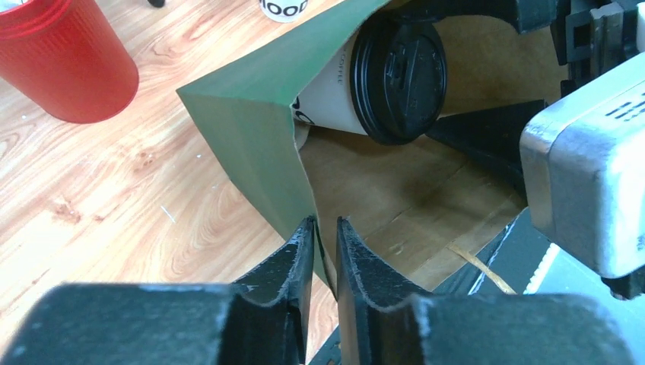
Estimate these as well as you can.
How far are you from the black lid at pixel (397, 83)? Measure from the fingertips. around 104 millimeters
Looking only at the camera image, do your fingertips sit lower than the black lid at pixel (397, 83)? yes
